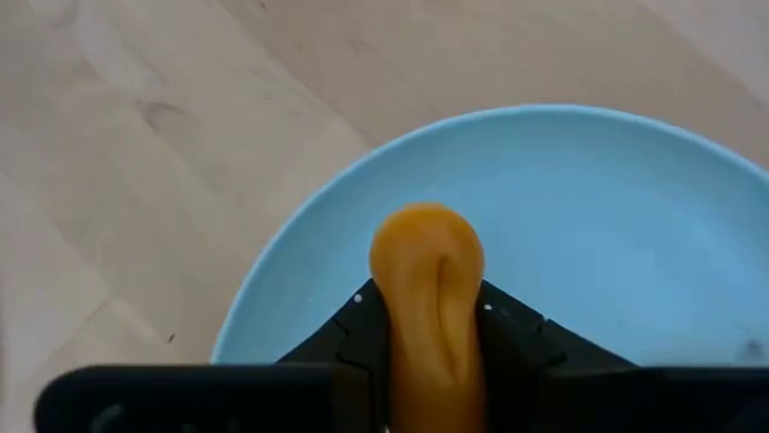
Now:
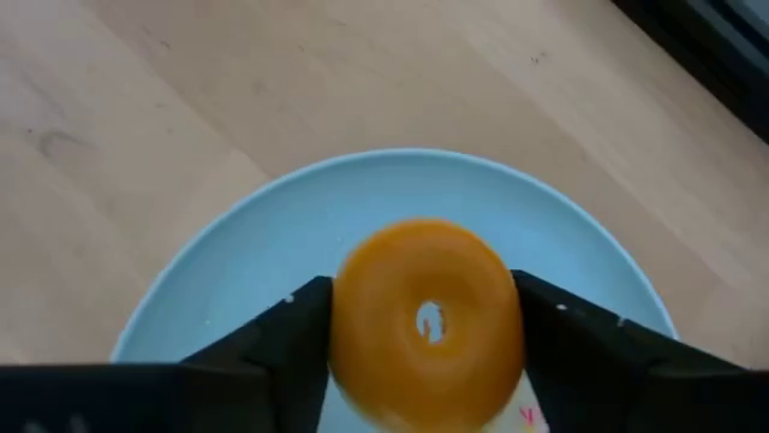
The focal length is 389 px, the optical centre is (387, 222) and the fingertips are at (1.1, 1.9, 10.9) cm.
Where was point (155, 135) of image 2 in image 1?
[253, 103]
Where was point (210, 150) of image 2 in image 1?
[309, 118]
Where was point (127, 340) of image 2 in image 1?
[234, 320]
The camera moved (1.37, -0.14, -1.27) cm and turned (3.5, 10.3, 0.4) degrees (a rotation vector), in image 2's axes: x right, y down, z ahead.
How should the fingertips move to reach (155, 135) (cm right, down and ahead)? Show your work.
Match in image 1: (253, 103)
Lens distortion: small, but the parallax is too slight for a reliable depth
Depth by eye ≈ 13.8 cm
Right of the camera = (x - centre x) × depth / focal length = (155 - 387) × 13.8 / 389 = -8.2 cm
Down from the camera = (y - centre y) × depth / focal length = (135 - 222) × 13.8 / 389 = -3.1 cm
Offset = (right, down, depth) - fingertips = (-8.2, -3.1, 13.8) - (1.1, 1.9, 10.9) = (-9.3, -5.0, 2.9) cm
Would the fingertips close on that exact spot? no
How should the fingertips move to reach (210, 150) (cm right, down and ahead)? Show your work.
Match in image 1: (309, 118)
Lens distortion: small
With the camera's turn undone = (309, 118) rotated by (-3.5, -10.3, -0.4) degrees = (234, 139)
Disparity in x = 234 - 210 = 24 px
Pixels from centre = 234 - 387 = -153 px
Depth = (focal length × move right - pixels from centre × move ahead) / disparity = (389 × 1.37 - (-153) × (-1.27)) / 24 = (532.93 - 194.31) / 24 = 338.62 / 24 = 14.1 cm
Right of the camera = (x - centre x) × depth / focal length = (210 - 387) × 14.1 / 389 = -6.4 cm
Down from the camera = (y - centre y) × depth / focal length = (150 - 222) × 14.1 / 389 = -2.6 cm
Offset = (right, down, depth) - fingertips = (-6.4, -2.6, 14.1) - (1.1, 1.9, 10.9) = (-7.5, -4.5, 3.2) cm
Would the fingertips close on that exact spot? no
